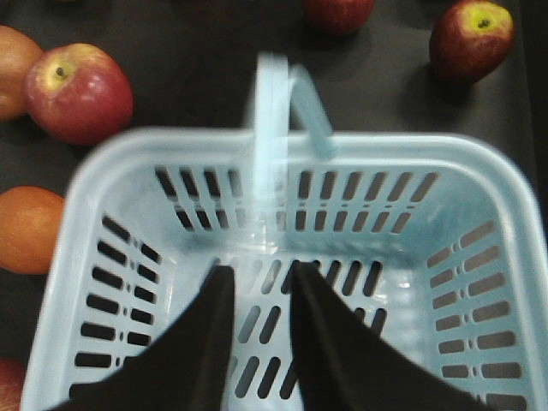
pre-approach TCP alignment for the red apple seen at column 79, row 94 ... left: 16.1 cm, up: 1.3 cm
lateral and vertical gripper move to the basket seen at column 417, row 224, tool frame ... right: 12.5 cm, down: 7.5 cm
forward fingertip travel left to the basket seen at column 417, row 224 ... 19.8 cm
